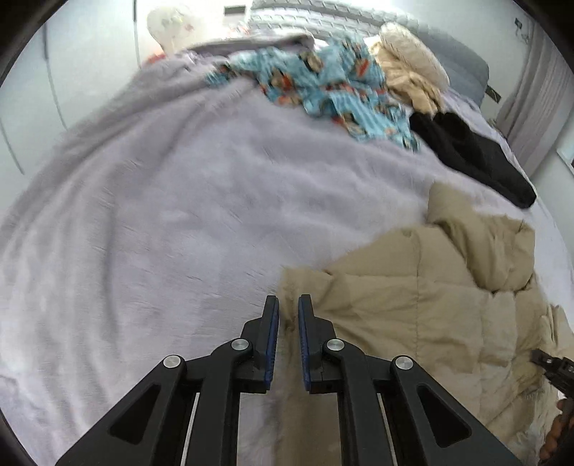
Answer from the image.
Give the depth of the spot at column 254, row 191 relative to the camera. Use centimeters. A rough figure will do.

Maybe 23 centimeters.

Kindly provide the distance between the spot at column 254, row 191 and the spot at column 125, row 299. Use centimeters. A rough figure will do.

They're about 17 centimeters apart.

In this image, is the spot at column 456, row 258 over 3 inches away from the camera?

Yes.

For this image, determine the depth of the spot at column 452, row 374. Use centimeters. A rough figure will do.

The camera is 12 centimeters from the spot at column 452, row 374.

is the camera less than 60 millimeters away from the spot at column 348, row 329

No.

